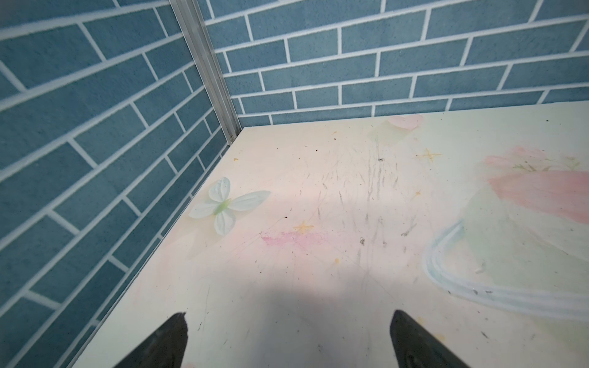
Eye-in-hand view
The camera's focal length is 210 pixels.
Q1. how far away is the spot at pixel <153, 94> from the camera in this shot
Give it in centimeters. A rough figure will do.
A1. 32 centimeters

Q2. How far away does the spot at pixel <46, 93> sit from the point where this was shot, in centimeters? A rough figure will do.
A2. 21 centimeters

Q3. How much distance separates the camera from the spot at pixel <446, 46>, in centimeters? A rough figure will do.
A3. 31 centimeters

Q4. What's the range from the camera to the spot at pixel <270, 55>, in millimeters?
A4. 380 millimeters

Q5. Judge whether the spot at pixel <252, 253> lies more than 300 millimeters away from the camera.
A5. no

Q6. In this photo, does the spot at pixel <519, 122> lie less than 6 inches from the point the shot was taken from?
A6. no

